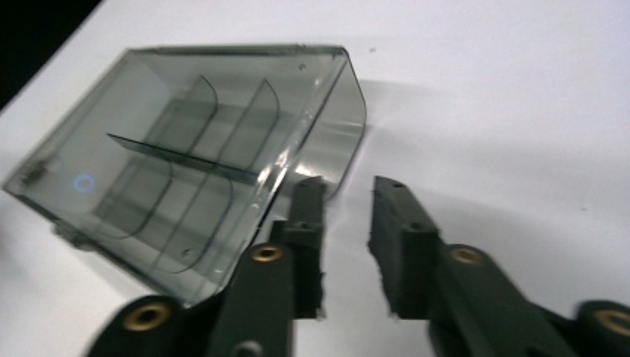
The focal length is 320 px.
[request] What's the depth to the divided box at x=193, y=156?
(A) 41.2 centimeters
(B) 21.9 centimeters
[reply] (B) 21.9 centimeters
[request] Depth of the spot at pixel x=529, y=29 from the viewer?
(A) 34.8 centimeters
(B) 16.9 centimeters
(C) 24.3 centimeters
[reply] (B) 16.9 centimeters
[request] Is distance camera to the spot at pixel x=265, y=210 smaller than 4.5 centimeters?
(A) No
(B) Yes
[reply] (A) No
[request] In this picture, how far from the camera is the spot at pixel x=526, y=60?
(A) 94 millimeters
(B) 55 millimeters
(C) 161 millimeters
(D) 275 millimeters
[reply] (C) 161 millimeters
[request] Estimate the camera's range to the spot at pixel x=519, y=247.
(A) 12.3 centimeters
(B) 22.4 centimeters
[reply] (A) 12.3 centimeters
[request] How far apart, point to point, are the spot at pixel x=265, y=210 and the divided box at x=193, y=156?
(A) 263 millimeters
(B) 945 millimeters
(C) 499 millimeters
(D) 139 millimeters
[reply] (D) 139 millimeters
